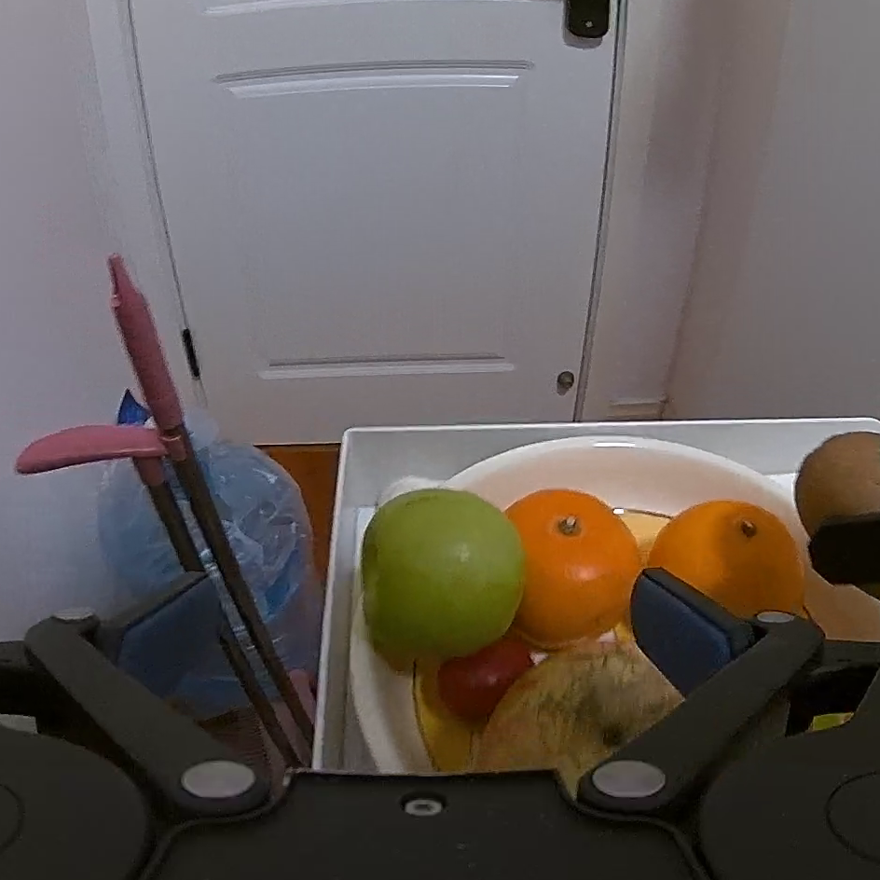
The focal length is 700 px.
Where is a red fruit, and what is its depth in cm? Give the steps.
Location: (481, 675)
Edges: (449, 710), (509, 637)
Span in pixels = √((509 - 449)² + (710 - 637)²) = 94 px
Physical span ≈ 3.1 cm
Depth = focal length · physical span / span in pixels = 700 · 3.1 / 94 = 23.1 cm
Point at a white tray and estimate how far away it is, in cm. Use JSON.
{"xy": [339, 576], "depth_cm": 23.7}
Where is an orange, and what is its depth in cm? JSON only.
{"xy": [574, 564], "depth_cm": 22.9}
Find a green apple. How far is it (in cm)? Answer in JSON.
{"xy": [441, 571], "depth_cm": 19.3}
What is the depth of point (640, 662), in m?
0.17
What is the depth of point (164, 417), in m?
0.41
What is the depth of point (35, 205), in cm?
79.6
